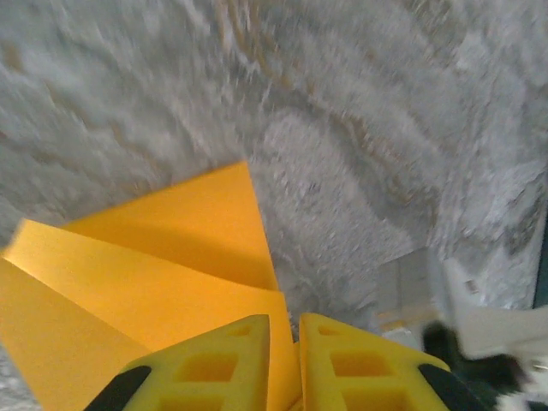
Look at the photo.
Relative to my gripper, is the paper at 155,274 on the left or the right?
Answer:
Left.
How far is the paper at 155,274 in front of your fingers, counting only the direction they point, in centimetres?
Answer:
3.3 centimetres.
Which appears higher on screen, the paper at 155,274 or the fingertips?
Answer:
The paper at 155,274.
